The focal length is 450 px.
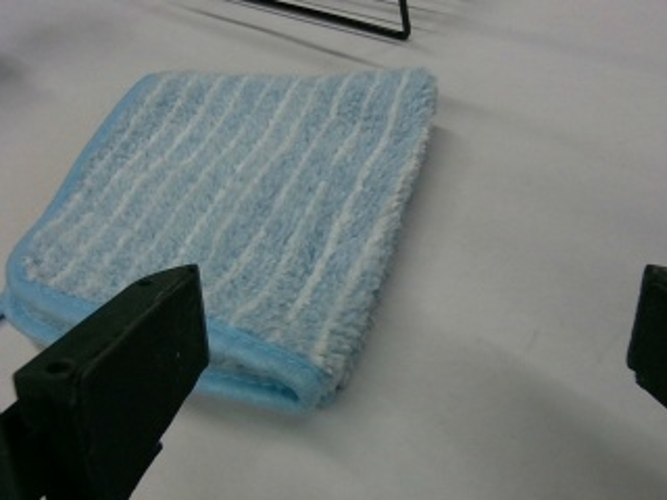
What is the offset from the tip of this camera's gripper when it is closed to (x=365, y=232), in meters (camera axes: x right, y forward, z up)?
(-0.008, 0.040, 0.012)

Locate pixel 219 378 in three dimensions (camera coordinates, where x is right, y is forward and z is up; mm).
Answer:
(-33, 138, -38)

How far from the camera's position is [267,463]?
135 millimetres

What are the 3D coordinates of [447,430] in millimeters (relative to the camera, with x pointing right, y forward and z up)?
(32, 126, -51)

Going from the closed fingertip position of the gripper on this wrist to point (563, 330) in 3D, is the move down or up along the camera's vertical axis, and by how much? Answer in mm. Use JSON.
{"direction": "down", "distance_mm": 18}

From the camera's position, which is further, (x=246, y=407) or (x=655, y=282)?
(x=246, y=407)

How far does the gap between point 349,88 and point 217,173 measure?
6.6cm

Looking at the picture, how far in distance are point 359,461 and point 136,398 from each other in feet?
0.253

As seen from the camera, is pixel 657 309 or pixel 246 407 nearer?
pixel 657 309

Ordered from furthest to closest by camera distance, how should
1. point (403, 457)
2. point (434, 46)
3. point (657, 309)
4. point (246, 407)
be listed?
point (434, 46) > point (246, 407) > point (403, 457) > point (657, 309)

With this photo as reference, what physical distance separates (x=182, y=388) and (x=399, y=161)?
0.113 metres

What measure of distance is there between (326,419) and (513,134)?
0.138m

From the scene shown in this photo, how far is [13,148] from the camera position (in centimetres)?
28.7

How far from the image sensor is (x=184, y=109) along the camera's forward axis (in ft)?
0.710

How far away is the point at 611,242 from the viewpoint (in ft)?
0.480

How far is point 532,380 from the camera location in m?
0.128

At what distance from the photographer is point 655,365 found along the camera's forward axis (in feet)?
0.251

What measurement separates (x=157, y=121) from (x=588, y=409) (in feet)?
0.680

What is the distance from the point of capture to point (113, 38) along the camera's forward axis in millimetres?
352

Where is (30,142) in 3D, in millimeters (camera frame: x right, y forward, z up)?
(-180, 287, 64)

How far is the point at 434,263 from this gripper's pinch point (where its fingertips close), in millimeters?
52

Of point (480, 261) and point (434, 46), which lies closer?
point (480, 261)

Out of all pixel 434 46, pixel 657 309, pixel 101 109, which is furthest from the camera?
pixel 101 109

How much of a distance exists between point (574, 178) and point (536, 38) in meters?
0.101

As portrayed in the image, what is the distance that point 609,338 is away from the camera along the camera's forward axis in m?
0.128

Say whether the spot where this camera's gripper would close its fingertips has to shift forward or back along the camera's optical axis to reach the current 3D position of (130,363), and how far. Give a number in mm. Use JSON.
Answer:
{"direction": "back", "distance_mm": 41}

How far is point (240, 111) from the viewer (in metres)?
0.205
